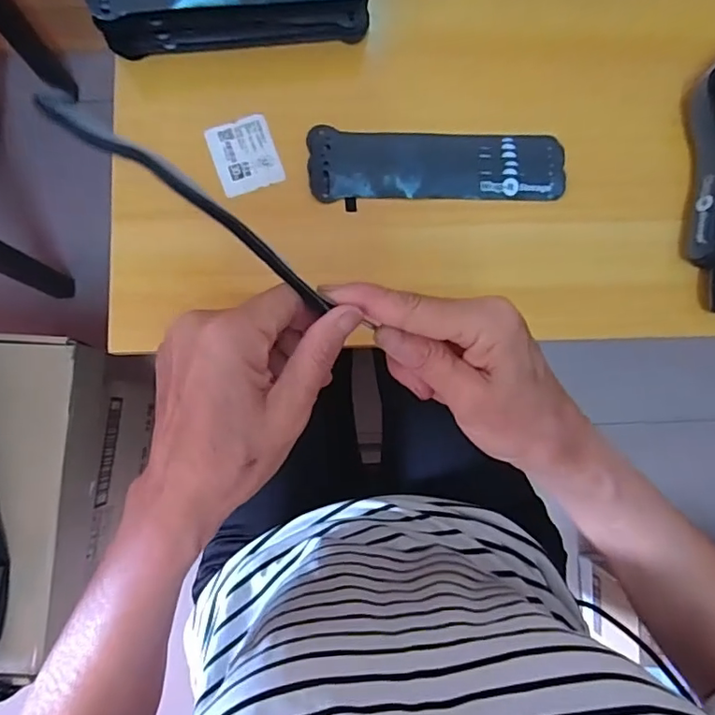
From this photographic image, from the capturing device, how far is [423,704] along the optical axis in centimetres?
21.3

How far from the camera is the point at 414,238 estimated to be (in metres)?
0.463

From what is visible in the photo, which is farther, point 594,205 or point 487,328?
point 594,205

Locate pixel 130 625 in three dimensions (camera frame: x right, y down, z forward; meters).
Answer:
(-0.102, 0.120, 0.240)

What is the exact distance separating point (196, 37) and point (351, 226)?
19.0 centimetres

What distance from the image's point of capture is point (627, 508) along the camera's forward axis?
0.252m

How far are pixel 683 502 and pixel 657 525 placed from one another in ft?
3.324

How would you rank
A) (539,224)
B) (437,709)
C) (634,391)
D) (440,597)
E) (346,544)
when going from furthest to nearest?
(634,391), (539,224), (346,544), (440,597), (437,709)

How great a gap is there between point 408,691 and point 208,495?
11.4cm

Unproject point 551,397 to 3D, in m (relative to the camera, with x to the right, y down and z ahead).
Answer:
(0.085, 0.017, 0.234)

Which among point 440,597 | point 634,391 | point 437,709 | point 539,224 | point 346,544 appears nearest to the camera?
point 437,709

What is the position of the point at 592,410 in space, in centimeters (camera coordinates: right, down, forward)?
(54.3, 12.2, 123.7)

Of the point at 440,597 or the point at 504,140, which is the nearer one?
the point at 440,597

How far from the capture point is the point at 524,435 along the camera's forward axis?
0.774 ft

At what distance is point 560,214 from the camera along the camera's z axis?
47.8cm

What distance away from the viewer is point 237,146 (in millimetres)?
424

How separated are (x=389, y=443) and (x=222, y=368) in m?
0.349

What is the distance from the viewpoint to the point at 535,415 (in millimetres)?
230

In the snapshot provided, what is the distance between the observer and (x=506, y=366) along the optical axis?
0.756 ft

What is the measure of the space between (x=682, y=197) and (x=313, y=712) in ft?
1.482

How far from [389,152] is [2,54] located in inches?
36.13

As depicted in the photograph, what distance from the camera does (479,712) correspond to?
0.684 feet

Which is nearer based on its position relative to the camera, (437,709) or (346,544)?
(437,709)
